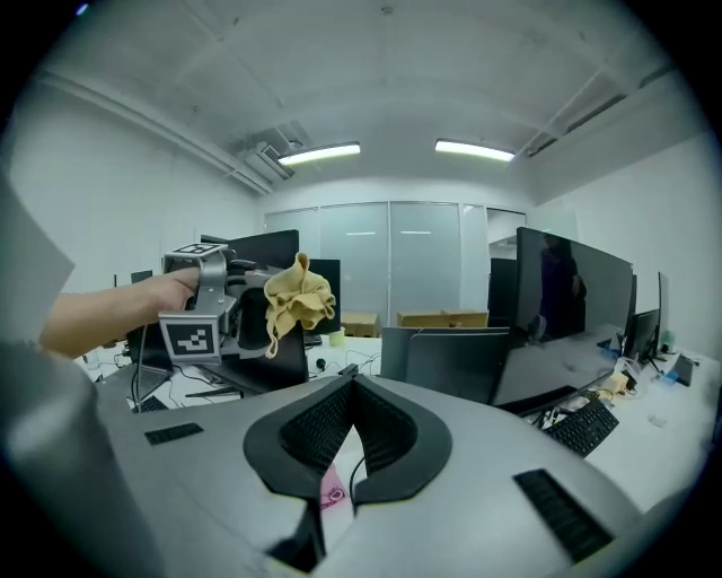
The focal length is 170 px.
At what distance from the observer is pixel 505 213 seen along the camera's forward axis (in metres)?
2.321

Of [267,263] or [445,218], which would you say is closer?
[267,263]

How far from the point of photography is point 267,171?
2471mm

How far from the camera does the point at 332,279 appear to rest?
832 mm

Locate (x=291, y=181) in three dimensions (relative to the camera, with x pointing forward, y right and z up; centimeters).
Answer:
(281.6, -128.3, 206.5)

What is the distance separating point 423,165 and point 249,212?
3314 millimetres

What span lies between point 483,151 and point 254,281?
9.475 ft

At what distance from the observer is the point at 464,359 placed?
357 millimetres

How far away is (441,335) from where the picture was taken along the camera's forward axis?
36.4cm

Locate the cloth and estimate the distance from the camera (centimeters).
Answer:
(297, 297), 21.4 centimeters

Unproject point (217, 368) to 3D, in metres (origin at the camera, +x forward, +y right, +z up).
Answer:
(0.361, -0.385, -0.215)

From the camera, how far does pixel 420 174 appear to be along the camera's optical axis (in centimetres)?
247.5

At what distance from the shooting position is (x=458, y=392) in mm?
365

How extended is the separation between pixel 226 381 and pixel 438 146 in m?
2.827

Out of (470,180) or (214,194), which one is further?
(470,180)

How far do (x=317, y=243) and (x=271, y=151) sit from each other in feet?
5.548

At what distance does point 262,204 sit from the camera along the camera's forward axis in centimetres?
295.1
